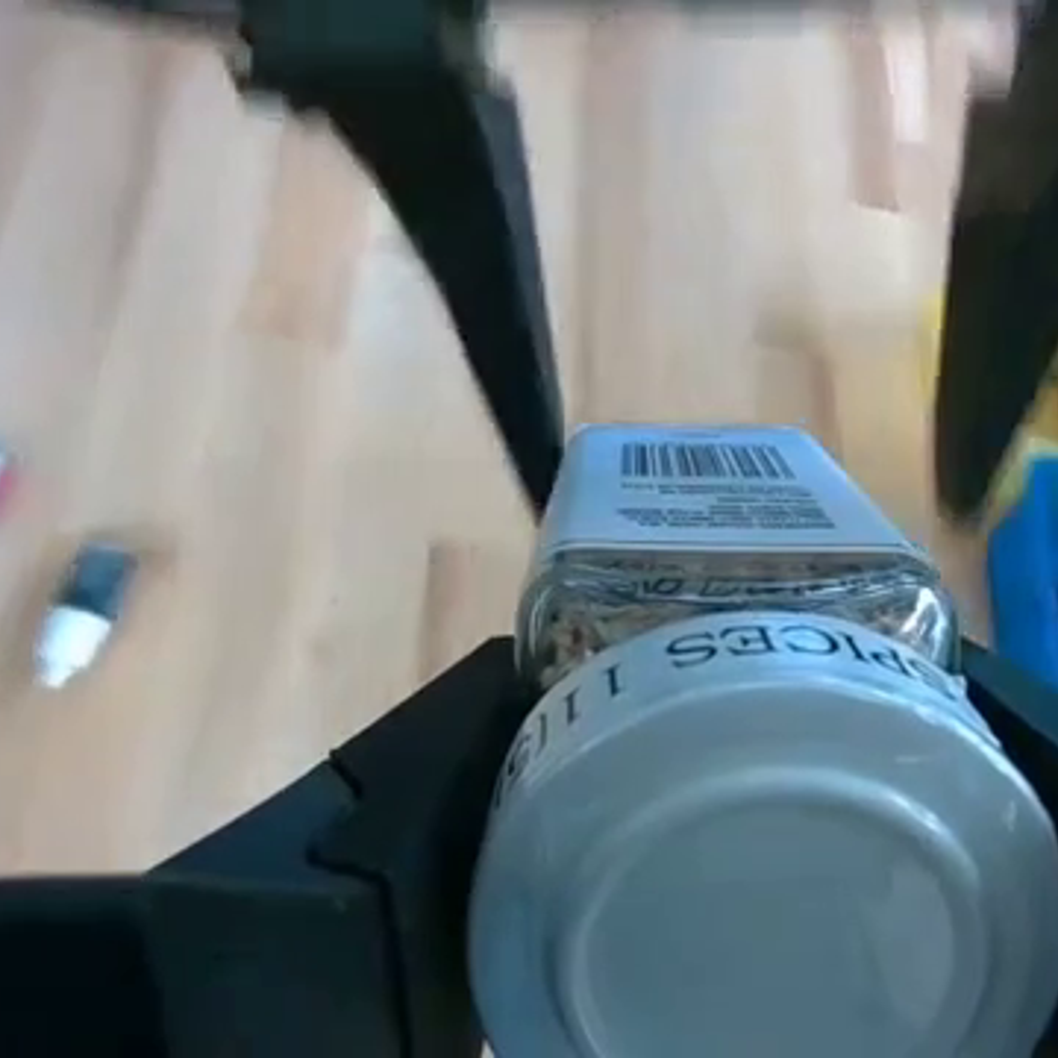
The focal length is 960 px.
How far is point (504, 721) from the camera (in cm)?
8.6
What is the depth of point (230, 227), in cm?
40.1
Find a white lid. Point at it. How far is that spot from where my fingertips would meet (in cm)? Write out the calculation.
Where the fingertips would meet: pixel (746, 688), depth ≈ 10.9 cm
White lid: pixel (771, 886), depth ≈ 6.5 cm
Ahead = object depth - fingertip depth = 6.5 - 10.9 = -4.4 cm
Right of the fingertips ≈ -0.2 cm
Down from the fingertips ≈ 0.6 cm
Distance = √(ahead² + right² + down²) = √((-4.4)² + (-0.2)² + 0.6²) = 4.4 cm
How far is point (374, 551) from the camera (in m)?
0.37
